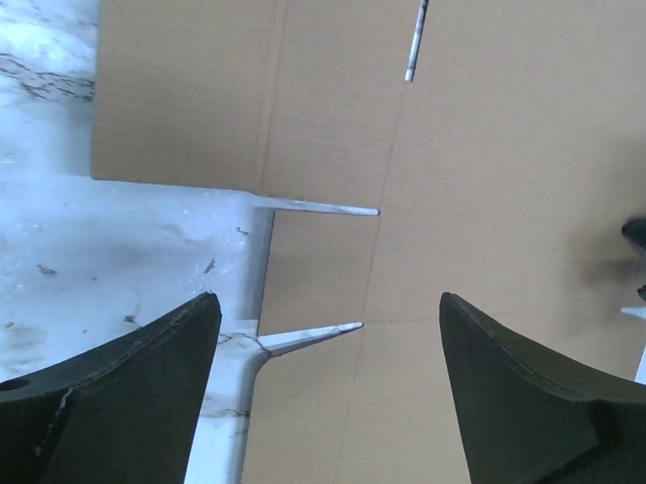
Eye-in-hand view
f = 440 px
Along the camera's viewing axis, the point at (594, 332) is 13 inches out.
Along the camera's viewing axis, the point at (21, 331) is 6 inches out.
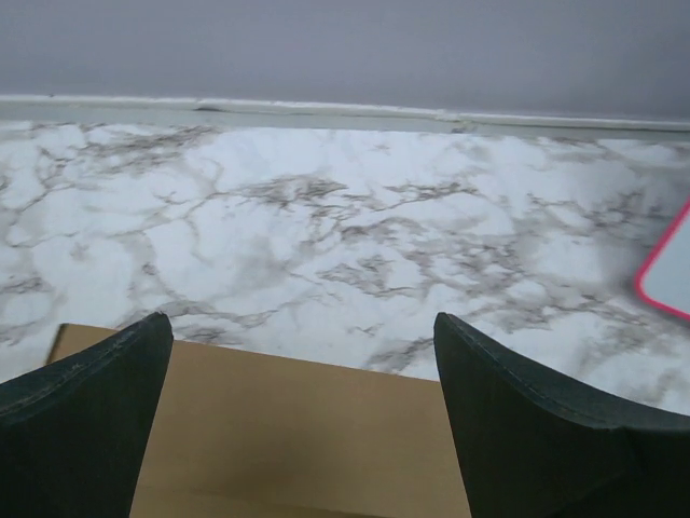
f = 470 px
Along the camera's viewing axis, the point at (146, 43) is 16 inches out.
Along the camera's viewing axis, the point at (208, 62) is 18 inches out.
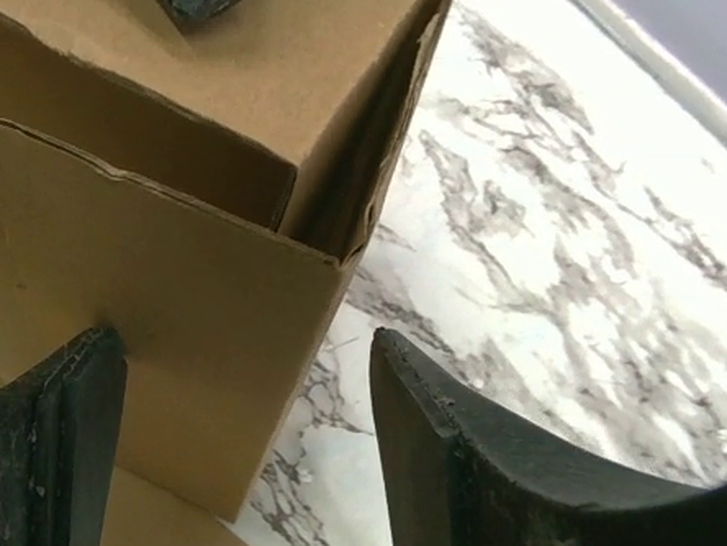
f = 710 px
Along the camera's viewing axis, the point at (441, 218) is 13 inches out.
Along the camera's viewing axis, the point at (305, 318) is 4 inches out.
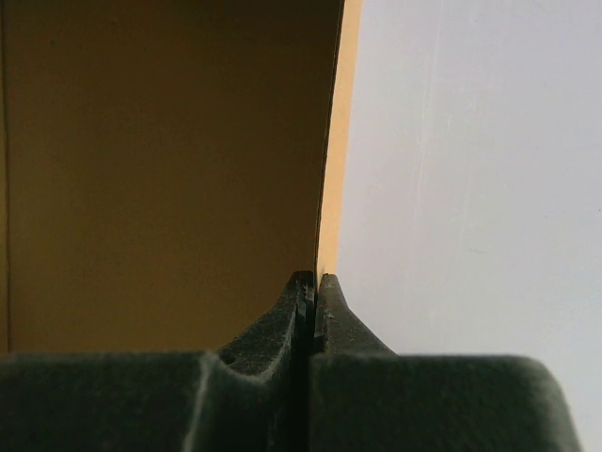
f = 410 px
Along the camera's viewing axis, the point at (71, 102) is 8 inches out.
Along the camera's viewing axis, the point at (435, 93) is 21 inches out.
